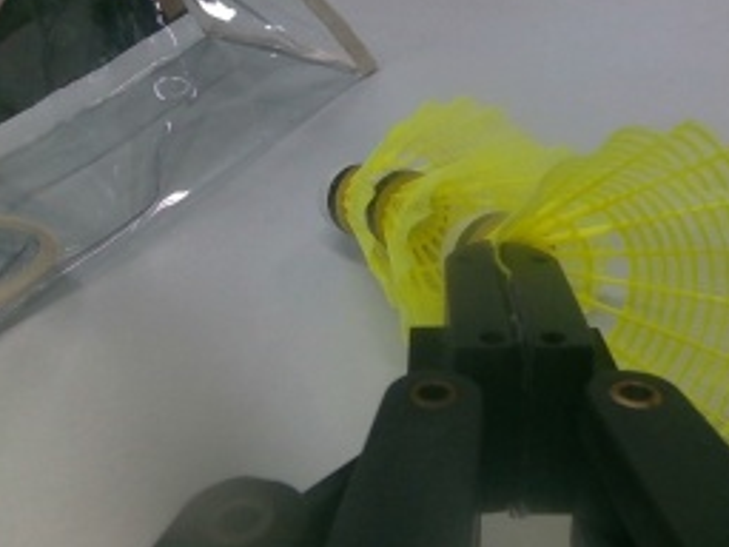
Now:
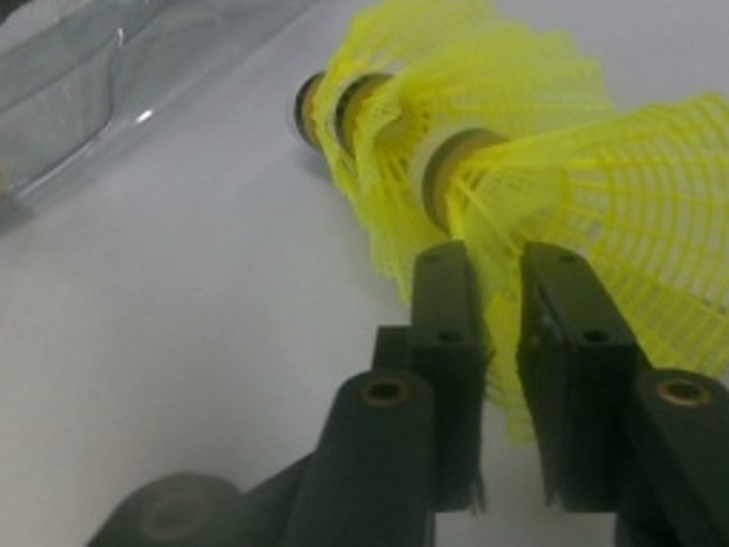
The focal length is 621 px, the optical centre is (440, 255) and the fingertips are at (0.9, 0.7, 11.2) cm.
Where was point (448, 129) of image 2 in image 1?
[468, 218]
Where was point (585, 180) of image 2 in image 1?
[604, 247]
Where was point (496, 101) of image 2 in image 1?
[508, 197]
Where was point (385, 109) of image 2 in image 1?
[418, 207]
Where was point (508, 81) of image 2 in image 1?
[517, 179]
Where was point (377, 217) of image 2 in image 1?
[406, 299]
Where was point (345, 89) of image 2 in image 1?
[377, 183]
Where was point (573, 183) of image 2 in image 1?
[594, 252]
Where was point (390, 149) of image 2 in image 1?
[415, 236]
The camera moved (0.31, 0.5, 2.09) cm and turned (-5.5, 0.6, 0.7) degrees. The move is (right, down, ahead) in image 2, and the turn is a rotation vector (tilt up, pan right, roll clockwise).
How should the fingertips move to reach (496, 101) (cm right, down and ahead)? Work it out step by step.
Same point in image 1: (508, 197)
Lens distortion: small
With the camera's turn undone = (508, 197) rotated by (5.5, -0.6, -0.7) degrees = (501, 135)
Disparity in y = 135 - 101 = 34 px
Pixels from centre = 135 - 255 = -120 px
Depth = (focal length · move down - pixels from centre · move ahead) / disparity = (621 · 0.5 - (-120) · 2.09) / 34 = (310.5 - (-250.8)) / 34 = 561.3 / 34 = 16.5 cm
Right of the camera = (x - centre x) · depth / focal length = (496 - 440) · 16.5 / 621 = 1.5 cm
Down from the camera = (y - centre y) · depth / focal length = (101 - 255) · 16.5 / 621 = -4.1 cm
Offset = (right, down, depth) - fingertips = (1.5, -4.1, 16.5) - (0.9, 0.7, 11.2) = (0.6, -4.8, 5.3) cm
Between the fingers? no
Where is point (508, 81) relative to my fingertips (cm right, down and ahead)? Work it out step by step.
Same point in image 1: (517, 179)
Lens distortion: small
With the camera's turn undone = (517, 179) rotated by (5.5, -0.6, -0.7) degrees = (510, 117)
Disparity in y = 117 - 81 = 36 px
Pixels from centre = 117 - 255 = -138 px
Depth = (focal length · move down - pixels from centre · move ahead) / disparity = (621 · 0.5 - (-138) · 2.09) / 36 = (310.5 - (-288.42)) / 36 = 598.92 / 36 = 16.6 cm
Right of the camera = (x - centre x) · depth / focal length = (508 - 440) · 16.6 / 621 = 1.8 cm
Down from the camera = (y - centre y) · depth / focal length = (81 - 255) · 16.6 / 621 = -4.7 cm
Offset = (right, down, depth) - fingertips = (1.8, -4.7, 16.6) - (0.9, 0.7, 11.2) = (0.9, -5.4, 5.4) cm
Between the fingers? no
